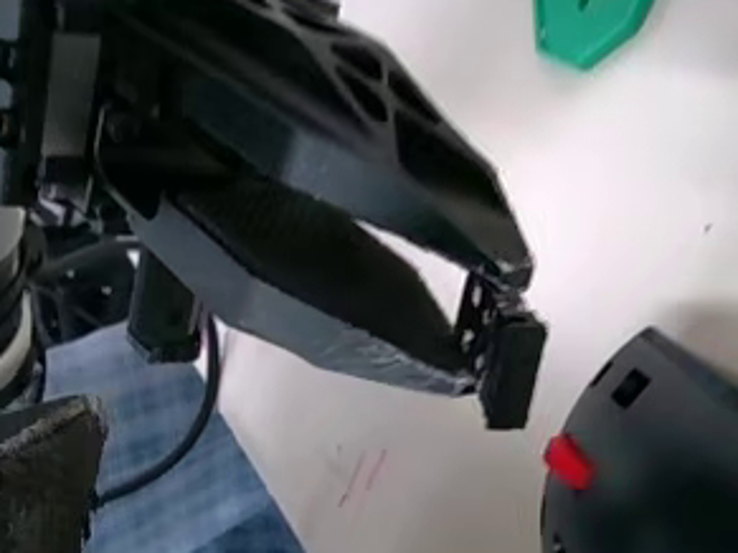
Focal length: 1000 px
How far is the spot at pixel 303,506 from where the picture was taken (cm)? 33.0 cm
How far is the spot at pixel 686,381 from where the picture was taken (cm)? 18.1 cm
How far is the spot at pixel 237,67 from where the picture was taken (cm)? 12.7 cm
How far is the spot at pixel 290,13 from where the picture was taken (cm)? 13.5 cm
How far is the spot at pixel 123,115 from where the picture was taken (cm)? 14.7 cm
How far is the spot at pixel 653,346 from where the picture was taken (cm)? 19.2 cm
